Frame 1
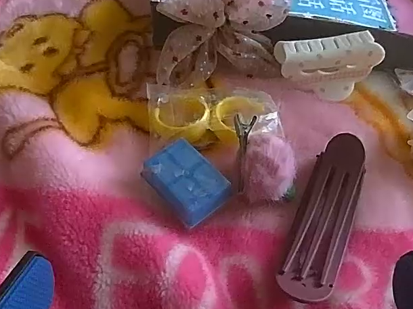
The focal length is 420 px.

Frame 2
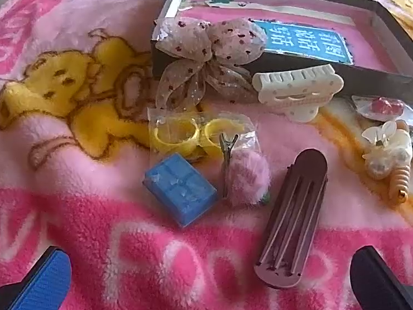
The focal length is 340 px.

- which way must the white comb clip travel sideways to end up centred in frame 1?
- Left.
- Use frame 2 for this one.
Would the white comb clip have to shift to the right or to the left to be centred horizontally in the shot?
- Left.
